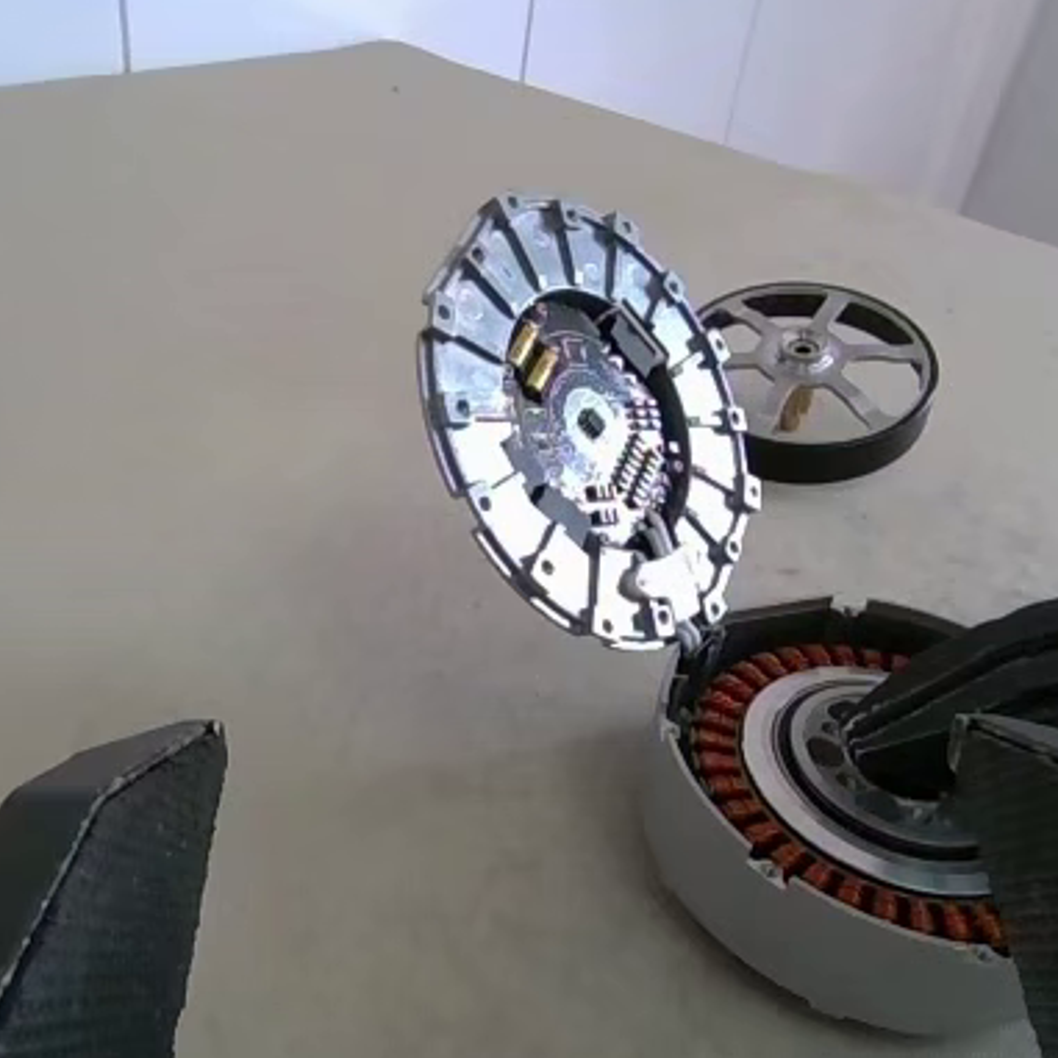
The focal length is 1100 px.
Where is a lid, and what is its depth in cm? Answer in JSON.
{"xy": [581, 451], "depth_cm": 19.6}
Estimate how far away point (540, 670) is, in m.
0.24
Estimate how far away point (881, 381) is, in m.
0.35
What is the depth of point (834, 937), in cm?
16.9
